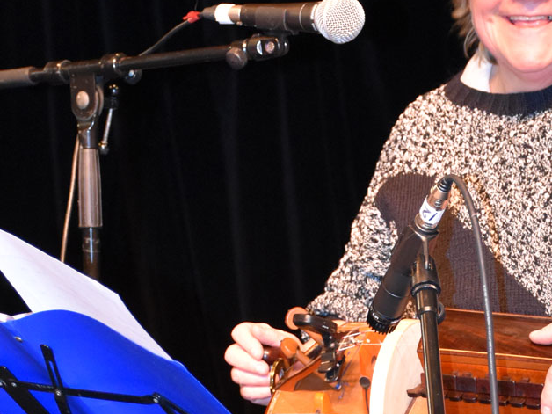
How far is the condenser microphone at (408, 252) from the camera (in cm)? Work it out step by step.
Edge pixels: (445, 177), (378, 331)
Actual size across the line of sight ≈ 14.3 cm
Apparent size = √((445 - 378)² + (331 - 177)²) = 168 px
Focal length ≈ 3700 px
Distance from the camera = focal length × actual size / apparent size = 3700 × 14.3 / 168 = 314.9 cm
